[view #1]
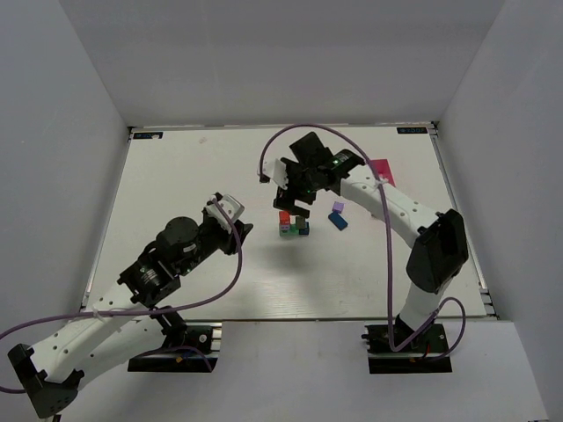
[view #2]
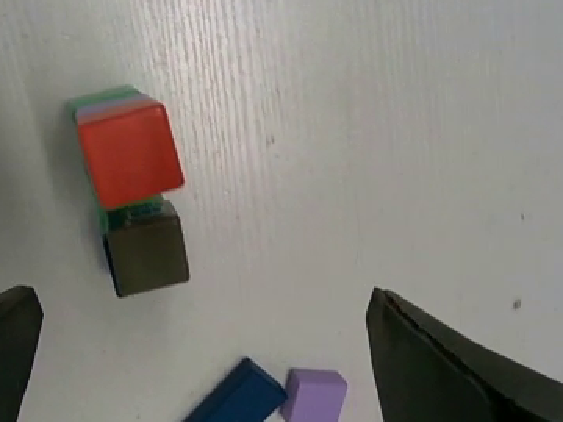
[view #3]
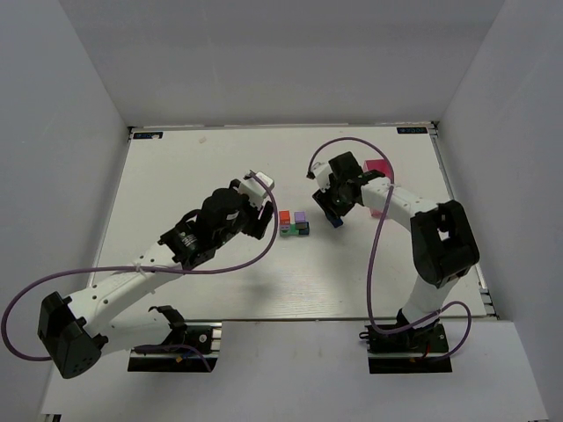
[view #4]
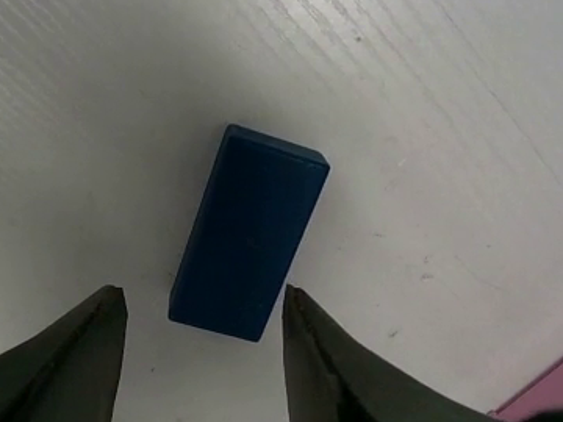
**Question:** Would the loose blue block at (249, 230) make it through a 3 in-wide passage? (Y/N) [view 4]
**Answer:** Y.

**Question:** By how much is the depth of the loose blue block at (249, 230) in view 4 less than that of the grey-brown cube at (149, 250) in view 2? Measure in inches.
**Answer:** 2.8 in.

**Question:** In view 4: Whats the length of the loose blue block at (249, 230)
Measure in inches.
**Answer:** 2.4 in.

